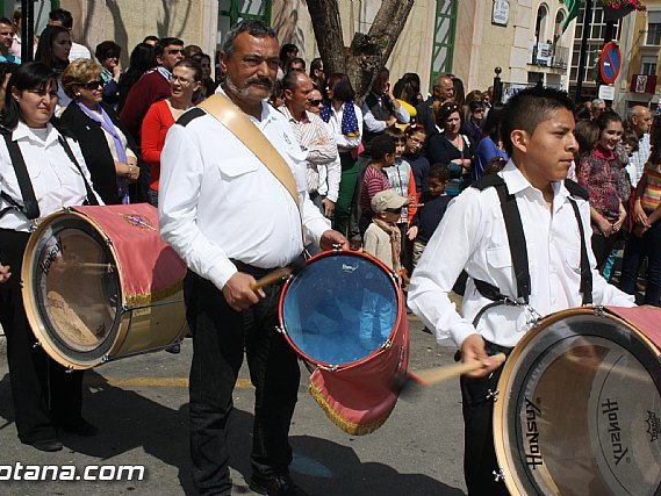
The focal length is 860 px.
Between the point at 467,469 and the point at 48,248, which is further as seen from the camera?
the point at 48,248

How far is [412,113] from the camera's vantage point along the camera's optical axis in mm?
11025

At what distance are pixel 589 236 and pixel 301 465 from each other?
6.49 ft

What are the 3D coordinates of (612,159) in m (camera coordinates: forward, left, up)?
(7.63, -2.53, 0.79)

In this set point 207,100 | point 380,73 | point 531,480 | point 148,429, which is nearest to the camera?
point 531,480

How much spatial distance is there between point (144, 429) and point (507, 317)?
96.3 inches

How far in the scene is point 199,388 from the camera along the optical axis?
3686 millimetres

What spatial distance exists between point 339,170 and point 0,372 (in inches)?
129

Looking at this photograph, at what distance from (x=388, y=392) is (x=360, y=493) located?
3.20 ft

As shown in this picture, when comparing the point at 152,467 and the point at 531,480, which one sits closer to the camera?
the point at 531,480

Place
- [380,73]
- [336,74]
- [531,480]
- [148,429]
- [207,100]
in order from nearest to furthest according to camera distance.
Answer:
1. [531,480]
2. [207,100]
3. [148,429]
4. [336,74]
5. [380,73]

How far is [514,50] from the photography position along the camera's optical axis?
2176 centimetres

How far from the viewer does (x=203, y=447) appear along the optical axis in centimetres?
369

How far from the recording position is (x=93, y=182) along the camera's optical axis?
5.17 meters

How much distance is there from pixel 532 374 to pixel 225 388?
1.43m

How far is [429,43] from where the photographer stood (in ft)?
62.8

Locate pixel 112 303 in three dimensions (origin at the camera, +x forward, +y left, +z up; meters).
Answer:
(3.91, 0.99, -0.25)

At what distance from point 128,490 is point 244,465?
1.97 feet

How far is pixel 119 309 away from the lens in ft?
12.3

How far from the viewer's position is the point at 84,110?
5578 millimetres

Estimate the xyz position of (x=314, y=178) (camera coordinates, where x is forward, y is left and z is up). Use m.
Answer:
(7.07, 0.13, 0.58)

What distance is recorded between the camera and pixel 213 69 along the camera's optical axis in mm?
14326

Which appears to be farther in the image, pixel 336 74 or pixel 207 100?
pixel 336 74
